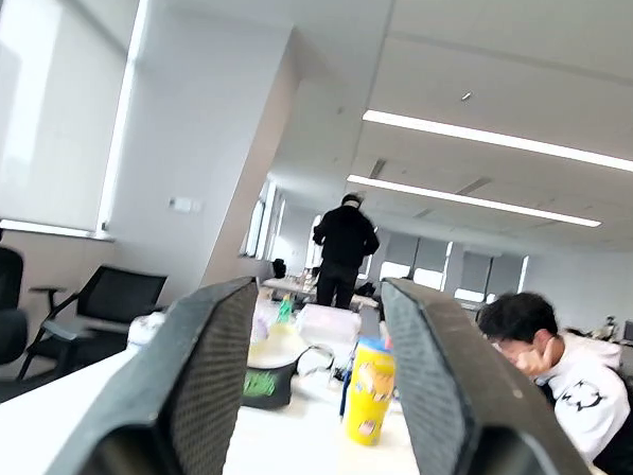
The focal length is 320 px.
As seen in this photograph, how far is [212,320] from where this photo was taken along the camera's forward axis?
0.07 metres

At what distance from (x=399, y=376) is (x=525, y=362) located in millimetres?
1121

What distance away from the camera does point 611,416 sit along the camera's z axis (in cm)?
82.3

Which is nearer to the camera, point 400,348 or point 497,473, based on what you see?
point 497,473

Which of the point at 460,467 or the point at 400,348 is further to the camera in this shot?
the point at 400,348

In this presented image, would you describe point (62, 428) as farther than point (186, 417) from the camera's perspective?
Yes

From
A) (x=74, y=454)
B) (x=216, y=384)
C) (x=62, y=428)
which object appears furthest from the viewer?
(x=62, y=428)

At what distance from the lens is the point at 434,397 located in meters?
0.06

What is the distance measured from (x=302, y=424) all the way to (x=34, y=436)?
44.3 cm

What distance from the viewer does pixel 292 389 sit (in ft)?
2.54

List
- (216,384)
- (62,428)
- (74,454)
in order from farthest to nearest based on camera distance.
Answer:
(62,428), (216,384), (74,454)

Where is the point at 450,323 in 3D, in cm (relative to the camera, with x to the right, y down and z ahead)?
(2.8, 1.8, 6.5)

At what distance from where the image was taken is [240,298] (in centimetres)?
8.3

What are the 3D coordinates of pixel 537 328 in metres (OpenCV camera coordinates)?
(0.681, 0.281, 0.976)

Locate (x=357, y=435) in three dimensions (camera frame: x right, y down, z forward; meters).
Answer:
(0.080, 0.383, 0.593)

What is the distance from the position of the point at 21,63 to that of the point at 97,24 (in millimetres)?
629

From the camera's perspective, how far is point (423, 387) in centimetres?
6.4

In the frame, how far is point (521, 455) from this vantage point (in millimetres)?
45

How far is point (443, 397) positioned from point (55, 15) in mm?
2579

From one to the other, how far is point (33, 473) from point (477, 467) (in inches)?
22.58

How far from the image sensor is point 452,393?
53 mm

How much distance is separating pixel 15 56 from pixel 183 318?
233.8 cm

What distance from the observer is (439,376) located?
5.8cm
